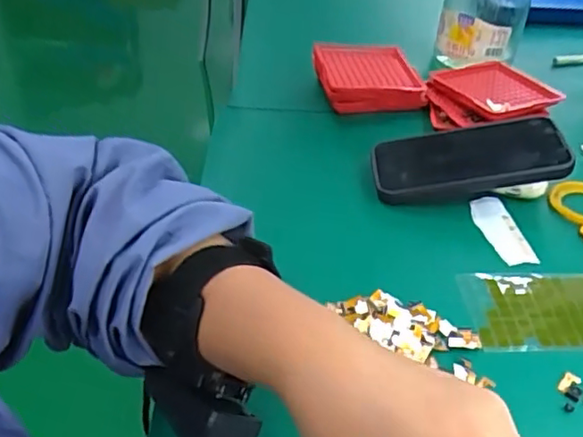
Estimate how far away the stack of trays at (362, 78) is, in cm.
61.5
